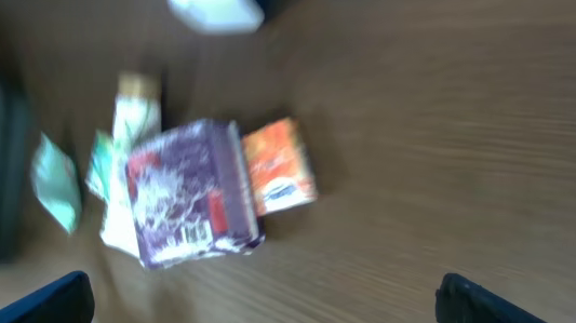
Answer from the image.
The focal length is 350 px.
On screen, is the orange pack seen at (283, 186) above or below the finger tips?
above
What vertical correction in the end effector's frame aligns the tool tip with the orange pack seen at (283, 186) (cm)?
down by 7.5 cm
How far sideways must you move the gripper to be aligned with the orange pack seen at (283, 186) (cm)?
right by 1.7 cm
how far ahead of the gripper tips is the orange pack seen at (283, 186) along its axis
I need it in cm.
20.0 cm
